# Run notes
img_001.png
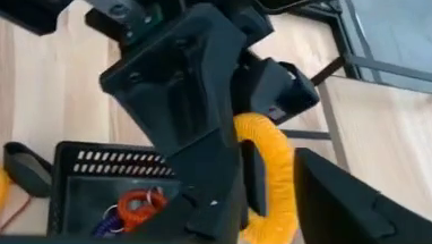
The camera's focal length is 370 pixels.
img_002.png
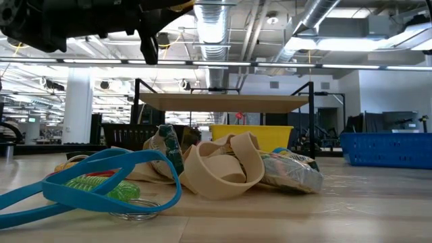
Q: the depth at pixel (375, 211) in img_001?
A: Approx. 6.6 centimeters
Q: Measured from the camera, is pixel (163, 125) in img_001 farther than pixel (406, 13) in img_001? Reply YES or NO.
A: NO
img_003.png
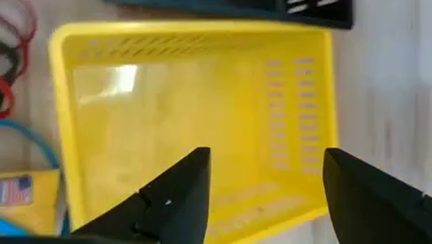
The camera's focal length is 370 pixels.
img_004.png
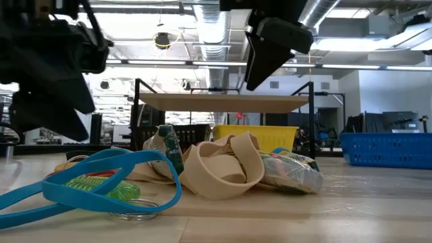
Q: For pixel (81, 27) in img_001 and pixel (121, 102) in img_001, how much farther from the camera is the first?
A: Approx. 26.5 centimeters
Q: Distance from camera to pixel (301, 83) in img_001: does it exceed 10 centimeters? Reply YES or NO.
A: YES
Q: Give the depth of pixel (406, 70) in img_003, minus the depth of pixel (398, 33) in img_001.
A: -231.1 centimeters
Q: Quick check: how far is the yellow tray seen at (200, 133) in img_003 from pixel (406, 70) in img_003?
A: Approx. 23.6 centimeters
